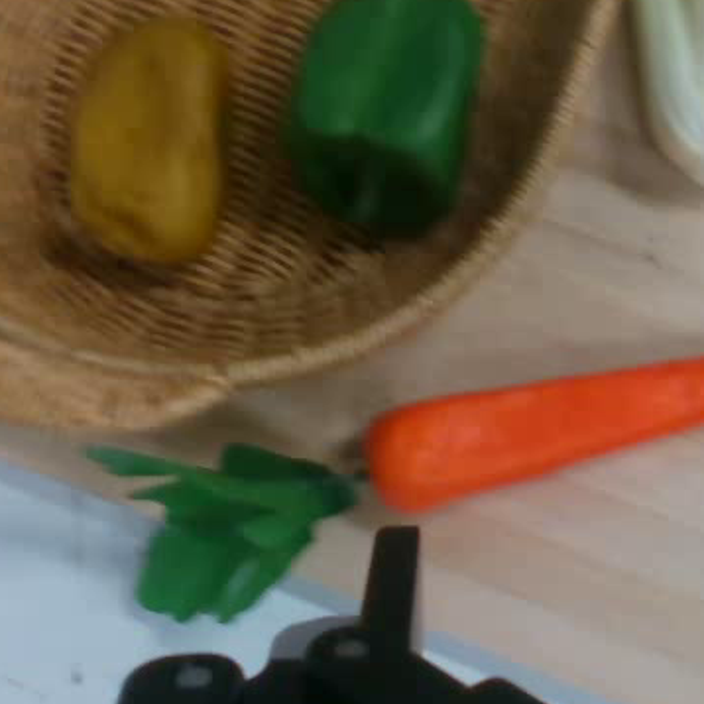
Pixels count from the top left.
To grasp the yellow-brown potato, the gripper must open about 53 millimeters.
The camera is separated from the orange carrot by 426 millimeters.
Between the orange carrot at x=590, y=423 and the green pepper at x=388, y=99, the distance is 135 millimeters.
The object referred to as the yellow-brown potato is roughly 88 millimeters long.
As far as I can tell, the yellow-brown potato is 426 millimeters from the camera.
Looking at the basket and the green pepper, what sits nearer the lens is the basket.
